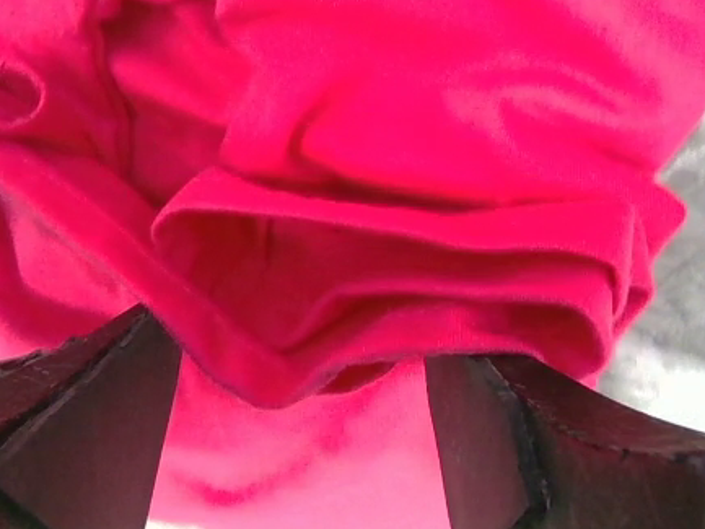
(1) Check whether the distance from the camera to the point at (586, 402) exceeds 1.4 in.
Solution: yes
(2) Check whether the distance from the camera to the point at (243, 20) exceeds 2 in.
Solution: yes
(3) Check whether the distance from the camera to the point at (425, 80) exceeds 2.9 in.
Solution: yes
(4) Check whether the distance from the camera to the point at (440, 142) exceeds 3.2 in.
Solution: yes
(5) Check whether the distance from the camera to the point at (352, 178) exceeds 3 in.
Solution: yes
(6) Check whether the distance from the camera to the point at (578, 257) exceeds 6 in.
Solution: no
